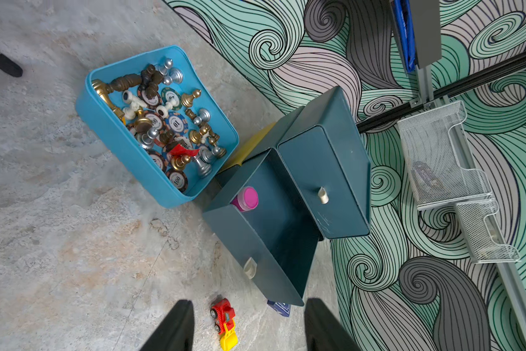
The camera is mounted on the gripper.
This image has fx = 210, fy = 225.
Would the red-and-yellow toy car at (223, 312) remain out ahead of the end effector after it moves 10 centimeters forward?
(A) Yes
(B) No
A
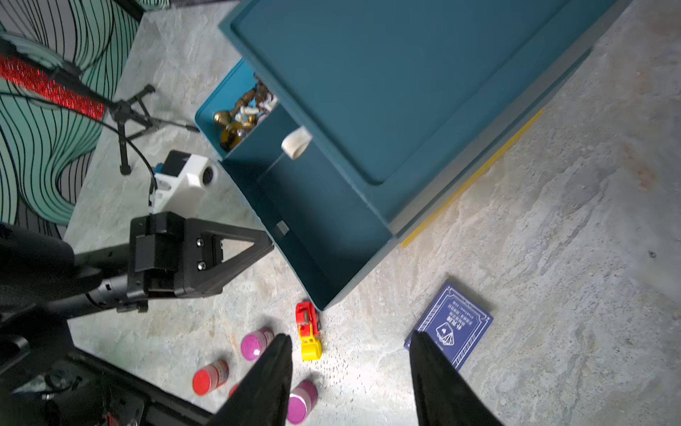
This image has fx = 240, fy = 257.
Would the toy car at (306, 314) remain out ahead of the end effector after it moves 7 centimeters forward?
(A) No
(B) Yes
B
